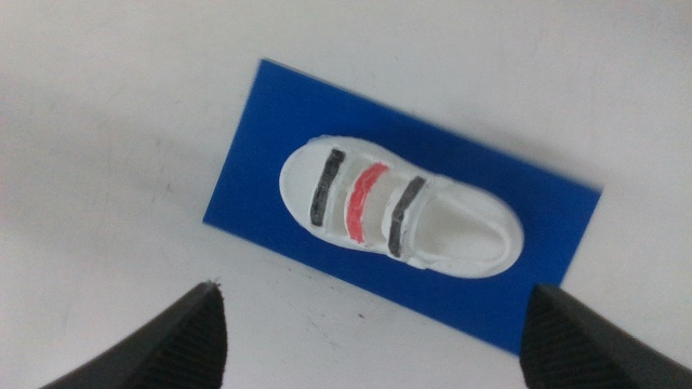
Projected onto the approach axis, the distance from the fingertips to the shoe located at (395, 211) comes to 0.108 m.
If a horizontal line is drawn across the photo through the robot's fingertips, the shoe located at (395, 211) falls above it.
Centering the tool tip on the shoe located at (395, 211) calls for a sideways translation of 0.017 m right.
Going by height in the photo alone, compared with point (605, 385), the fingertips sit higher.
